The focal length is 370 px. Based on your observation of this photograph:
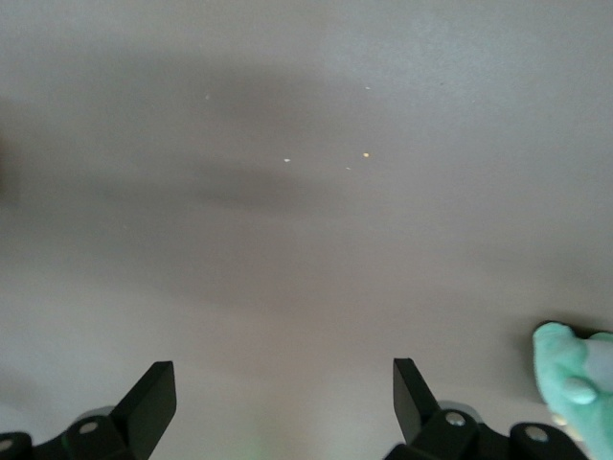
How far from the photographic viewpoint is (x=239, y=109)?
14.36 inches

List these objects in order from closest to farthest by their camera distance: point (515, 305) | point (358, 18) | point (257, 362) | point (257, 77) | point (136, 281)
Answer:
1. point (358, 18)
2. point (257, 77)
3. point (515, 305)
4. point (136, 281)
5. point (257, 362)

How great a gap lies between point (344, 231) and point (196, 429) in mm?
391

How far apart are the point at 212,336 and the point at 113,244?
0.546ft

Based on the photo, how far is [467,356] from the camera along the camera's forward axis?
1.509 ft

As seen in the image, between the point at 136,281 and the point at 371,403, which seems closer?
the point at 136,281

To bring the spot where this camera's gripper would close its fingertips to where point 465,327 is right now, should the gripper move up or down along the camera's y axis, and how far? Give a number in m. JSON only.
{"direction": "down", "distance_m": 0.055}

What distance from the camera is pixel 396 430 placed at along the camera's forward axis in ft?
1.706

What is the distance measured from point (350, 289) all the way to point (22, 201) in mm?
393

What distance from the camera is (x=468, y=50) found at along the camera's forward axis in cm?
32.8

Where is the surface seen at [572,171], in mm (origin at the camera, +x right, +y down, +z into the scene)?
(260, -60, 362)

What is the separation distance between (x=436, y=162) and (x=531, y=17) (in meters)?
0.142

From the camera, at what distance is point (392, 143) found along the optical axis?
366 millimetres

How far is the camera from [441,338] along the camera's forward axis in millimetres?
452

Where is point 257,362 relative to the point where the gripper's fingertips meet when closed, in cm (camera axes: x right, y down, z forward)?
(-5.8, 11.4, 32.7)

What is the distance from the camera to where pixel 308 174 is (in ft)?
1.264

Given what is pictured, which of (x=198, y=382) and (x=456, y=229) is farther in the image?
(x=198, y=382)

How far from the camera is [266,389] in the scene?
0.508 metres

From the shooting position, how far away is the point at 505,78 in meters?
0.335

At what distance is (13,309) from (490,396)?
2.104 feet

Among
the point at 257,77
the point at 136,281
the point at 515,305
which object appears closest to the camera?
the point at 257,77

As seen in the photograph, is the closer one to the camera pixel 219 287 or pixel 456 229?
pixel 456 229

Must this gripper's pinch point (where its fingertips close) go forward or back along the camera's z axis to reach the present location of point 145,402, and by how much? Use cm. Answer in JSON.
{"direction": "back", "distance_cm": 4.3}

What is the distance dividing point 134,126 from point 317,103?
0.623ft

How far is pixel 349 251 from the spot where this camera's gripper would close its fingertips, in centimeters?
26.1

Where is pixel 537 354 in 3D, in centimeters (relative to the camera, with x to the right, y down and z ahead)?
(26.2, 14.0, 42.0)

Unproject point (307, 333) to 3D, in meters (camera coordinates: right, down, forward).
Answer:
(-0.001, 0.129, 0.466)
